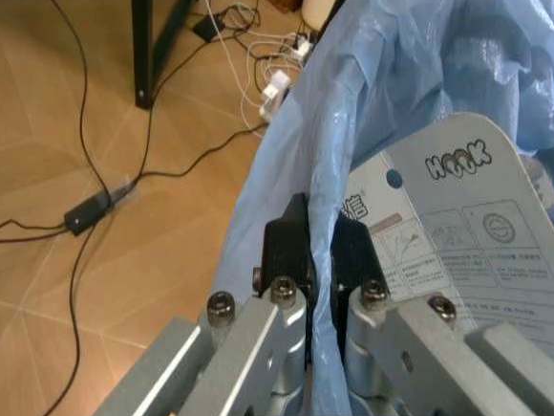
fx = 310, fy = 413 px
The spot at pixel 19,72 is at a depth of 112 cm.
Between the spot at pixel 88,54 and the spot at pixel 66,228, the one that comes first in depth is the spot at pixel 66,228.
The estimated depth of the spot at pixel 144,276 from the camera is 92 cm.
